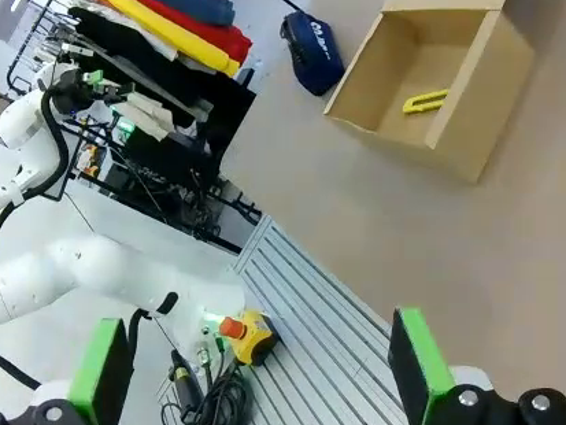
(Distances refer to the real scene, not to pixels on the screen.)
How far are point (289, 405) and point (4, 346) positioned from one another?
1.159 meters

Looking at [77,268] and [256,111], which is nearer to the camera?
[77,268]

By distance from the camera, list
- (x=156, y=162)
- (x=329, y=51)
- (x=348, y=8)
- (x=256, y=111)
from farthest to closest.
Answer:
(x=156, y=162) → (x=256, y=111) → (x=348, y=8) → (x=329, y=51)

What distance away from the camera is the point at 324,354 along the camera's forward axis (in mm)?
819

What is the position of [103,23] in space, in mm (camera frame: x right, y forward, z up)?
(-730, 1841, 768)

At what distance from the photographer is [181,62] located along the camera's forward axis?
199.6 centimetres

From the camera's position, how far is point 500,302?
455mm

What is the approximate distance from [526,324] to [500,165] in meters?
0.185

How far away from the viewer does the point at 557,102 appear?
48.1 centimetres

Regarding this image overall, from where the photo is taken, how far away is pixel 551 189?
0.452 meters

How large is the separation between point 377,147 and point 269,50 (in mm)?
3074

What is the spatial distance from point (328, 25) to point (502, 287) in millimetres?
651

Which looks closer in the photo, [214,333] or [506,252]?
[506,252]

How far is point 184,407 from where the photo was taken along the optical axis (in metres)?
1.031

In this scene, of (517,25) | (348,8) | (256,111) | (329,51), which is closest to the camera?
(517,25)

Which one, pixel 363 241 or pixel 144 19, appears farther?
pixel 144 19

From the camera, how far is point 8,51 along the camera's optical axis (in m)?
5.905

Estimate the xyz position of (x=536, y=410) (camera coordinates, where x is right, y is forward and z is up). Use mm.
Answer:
(55, 92, -43)

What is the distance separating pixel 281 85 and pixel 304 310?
1.604 ft

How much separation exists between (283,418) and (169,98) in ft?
5.160

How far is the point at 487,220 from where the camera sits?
1.669 feet

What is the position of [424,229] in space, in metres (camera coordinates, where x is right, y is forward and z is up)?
(0.169, 0.579, -0.022)

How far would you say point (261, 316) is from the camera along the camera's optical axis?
3.213 feet
